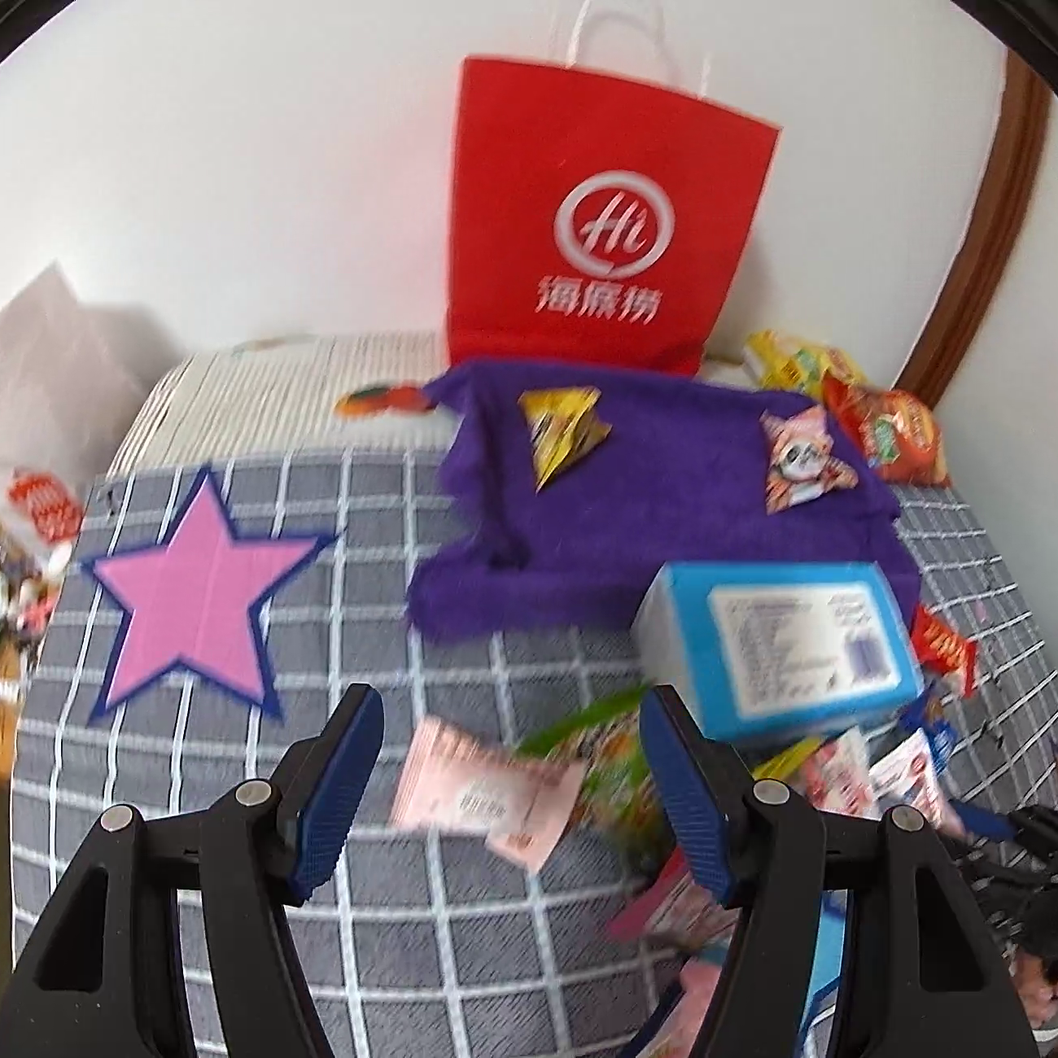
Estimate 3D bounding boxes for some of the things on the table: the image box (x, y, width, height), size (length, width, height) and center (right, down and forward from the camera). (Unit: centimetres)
1. pink snack packet: [390, 716, 196, 156], [7.7, 5.1, 1.8], [-1.8, 11.6, 19.4] cm

